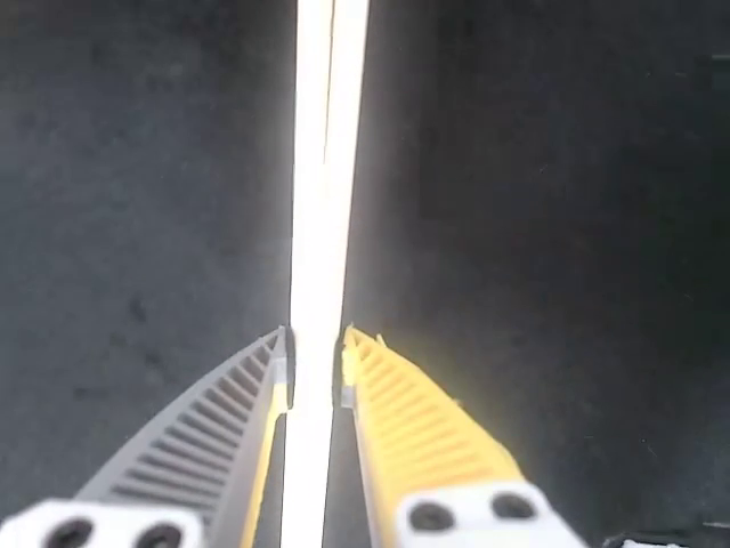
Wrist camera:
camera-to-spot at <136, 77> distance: 14.5 cm
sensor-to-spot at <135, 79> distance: 14.5 cm
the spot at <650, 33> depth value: 13.3 cm
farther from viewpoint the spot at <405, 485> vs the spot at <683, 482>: The spot at <683, 482>
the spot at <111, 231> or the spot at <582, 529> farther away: The spot at <582, 529>
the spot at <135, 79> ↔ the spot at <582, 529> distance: 20.8 cm
